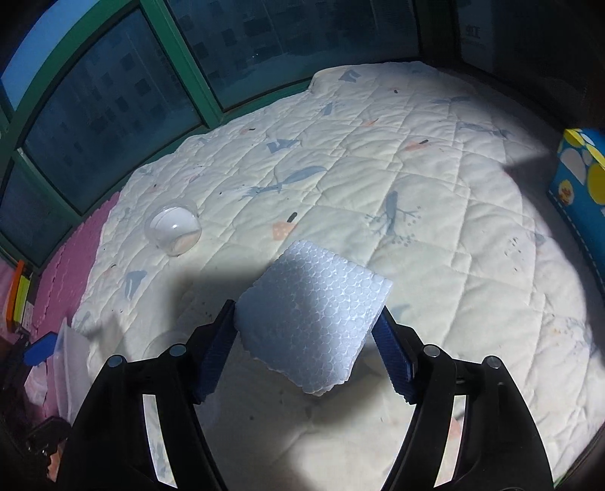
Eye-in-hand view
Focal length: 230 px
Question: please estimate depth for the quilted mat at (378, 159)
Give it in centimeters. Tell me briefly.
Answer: The distance between the lens and the quilted mat at (378, 159) is 23.8 cm.

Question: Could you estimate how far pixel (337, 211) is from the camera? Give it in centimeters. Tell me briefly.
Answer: The distance between the lens and pixel (337, 211) is 21.2 cm.

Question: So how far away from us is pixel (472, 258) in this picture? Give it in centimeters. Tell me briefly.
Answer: The distance from the camera to pixel (472, 258) is 14.7 cm.

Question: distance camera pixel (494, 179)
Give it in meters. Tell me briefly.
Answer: Pixel (494, 179) is at a depth of 0.176 m.

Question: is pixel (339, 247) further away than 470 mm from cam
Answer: no

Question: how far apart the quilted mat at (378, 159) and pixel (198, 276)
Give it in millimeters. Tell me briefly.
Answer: A string stretched from the quilted mat at (378, 159) to pixel (198, 276) would measure 230 mm.

